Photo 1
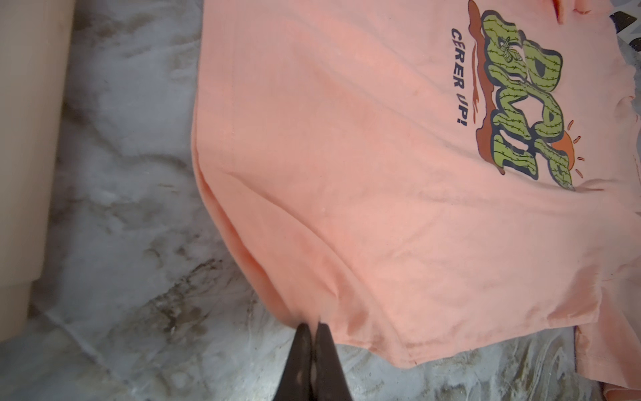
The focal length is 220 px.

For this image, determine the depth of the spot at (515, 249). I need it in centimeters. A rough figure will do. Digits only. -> 22
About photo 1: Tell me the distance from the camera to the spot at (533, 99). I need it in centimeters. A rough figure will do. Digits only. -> 27
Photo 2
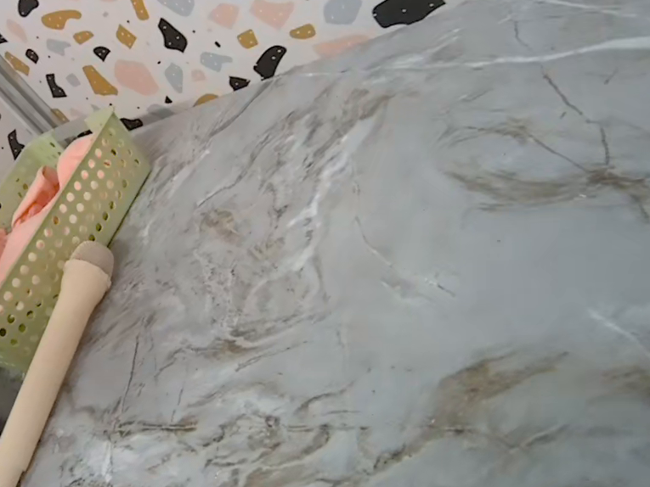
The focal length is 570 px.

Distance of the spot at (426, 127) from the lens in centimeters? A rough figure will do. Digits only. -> 45
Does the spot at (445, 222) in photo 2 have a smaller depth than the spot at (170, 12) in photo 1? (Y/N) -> N
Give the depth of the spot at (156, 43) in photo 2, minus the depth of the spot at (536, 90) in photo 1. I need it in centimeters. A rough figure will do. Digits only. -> 38
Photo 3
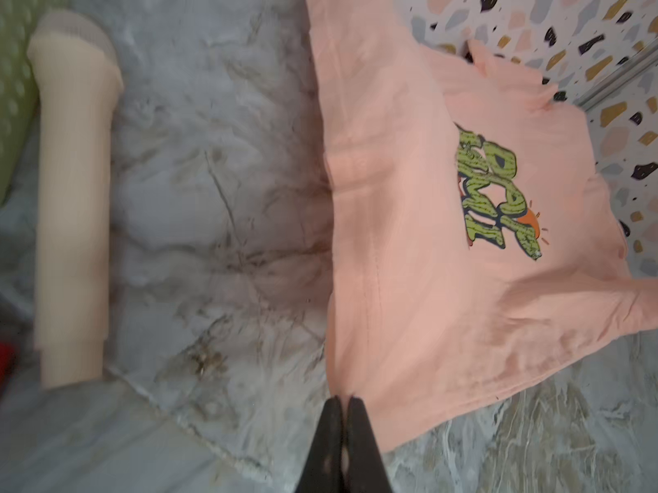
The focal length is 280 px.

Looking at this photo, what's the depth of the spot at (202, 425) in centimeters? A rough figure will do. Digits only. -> 19
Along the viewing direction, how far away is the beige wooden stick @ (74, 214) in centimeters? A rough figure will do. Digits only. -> 18
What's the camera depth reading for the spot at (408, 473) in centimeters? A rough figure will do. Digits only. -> 22
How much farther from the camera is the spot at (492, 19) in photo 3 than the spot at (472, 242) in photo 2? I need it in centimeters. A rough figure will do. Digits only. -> 11
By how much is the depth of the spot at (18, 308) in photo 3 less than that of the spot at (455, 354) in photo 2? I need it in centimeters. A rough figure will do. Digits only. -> 15
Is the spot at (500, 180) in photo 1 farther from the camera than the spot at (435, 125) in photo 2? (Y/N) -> N
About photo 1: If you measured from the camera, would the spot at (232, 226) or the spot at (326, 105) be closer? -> spot at (232, 226)
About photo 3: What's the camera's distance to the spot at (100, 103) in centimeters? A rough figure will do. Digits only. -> 20
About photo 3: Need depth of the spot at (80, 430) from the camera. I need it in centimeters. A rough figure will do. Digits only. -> 17
